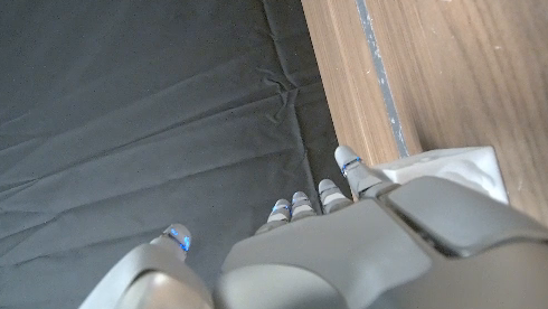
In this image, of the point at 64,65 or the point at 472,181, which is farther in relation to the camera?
the point at 64,65

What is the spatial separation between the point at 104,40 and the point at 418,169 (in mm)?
692

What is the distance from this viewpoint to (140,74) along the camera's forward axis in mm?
553

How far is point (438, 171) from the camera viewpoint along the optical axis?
144mm

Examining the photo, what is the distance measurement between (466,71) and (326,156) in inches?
14.11

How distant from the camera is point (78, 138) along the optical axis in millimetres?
553

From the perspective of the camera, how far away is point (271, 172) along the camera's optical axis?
1.659ft

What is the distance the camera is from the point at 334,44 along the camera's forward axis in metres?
0.370

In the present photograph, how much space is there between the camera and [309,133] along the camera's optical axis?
0.507m

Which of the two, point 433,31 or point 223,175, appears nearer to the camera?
point 433,31

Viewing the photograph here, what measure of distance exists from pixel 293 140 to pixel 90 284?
516mm

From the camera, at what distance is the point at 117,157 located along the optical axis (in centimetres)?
53.8

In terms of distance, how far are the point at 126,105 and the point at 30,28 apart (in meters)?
0.332

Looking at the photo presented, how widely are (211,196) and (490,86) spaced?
46.0 cm

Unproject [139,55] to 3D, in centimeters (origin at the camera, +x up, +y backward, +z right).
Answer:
(20.9, -55.8, -31.0)

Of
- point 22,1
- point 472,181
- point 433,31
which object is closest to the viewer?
point 472,181

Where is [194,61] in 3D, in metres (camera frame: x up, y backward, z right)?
(0.190, -0.544, -0.178)

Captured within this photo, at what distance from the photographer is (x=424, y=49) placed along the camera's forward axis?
0.178 m

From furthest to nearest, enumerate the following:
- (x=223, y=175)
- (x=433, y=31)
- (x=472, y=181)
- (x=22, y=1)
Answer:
(x=22, y=1), (x=223, y=175), (x=433, y=31), (x=472, y=181)

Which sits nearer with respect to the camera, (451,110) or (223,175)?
(451,110)

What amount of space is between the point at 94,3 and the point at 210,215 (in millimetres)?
546

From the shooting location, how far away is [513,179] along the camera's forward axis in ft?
0.436

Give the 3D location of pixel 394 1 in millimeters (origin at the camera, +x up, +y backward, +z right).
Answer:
(108, -199, 92)
